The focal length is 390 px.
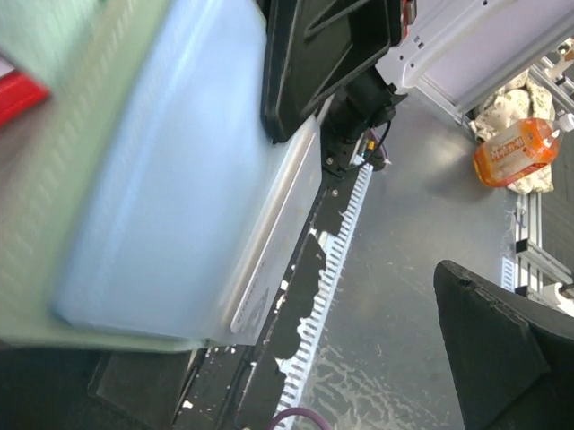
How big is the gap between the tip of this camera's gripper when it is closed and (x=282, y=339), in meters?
0.360

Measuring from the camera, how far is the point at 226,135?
10.6 cm

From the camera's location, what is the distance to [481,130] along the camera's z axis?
33.51 inches

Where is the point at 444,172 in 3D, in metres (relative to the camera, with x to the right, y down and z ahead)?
(0.321, -0.087, 0.760)

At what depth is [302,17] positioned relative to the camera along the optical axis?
124mm

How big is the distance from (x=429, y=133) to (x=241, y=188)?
0.756m

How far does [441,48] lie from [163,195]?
19.69 inches

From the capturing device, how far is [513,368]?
3.17 inches

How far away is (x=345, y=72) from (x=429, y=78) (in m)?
0.799

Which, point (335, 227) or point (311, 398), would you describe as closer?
point (311, 398)

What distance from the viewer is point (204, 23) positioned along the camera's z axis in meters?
0.092

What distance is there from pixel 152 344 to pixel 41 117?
45.6cm

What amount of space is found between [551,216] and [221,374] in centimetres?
303.5

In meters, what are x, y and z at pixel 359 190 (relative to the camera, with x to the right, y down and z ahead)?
(0.121, -0.041, 0.636)

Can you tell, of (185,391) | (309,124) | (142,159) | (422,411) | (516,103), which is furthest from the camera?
(516,103)

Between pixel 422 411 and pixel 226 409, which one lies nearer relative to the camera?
pixel 226 409

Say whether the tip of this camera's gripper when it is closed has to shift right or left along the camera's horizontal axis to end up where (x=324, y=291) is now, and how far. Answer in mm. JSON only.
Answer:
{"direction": "right", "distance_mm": 40}

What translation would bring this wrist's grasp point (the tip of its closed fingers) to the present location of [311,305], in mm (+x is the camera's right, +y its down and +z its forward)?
(22, 102, 369)

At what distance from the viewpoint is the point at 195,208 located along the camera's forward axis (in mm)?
100

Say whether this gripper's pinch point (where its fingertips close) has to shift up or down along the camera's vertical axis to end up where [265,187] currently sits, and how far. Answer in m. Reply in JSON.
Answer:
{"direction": "up", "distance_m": 0.028}

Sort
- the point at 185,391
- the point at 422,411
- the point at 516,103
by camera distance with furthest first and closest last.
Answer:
the point at 516,103
the point at 422,411
the point at 185,391

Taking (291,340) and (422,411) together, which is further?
(422,411)

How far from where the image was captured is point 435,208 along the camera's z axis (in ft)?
2.314

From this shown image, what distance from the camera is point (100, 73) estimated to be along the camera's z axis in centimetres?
7.5

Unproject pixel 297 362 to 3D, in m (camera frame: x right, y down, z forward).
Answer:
(0.014, 0.183, 0.479)

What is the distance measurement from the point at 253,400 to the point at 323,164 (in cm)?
34.8

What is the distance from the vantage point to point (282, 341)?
0.481 metres
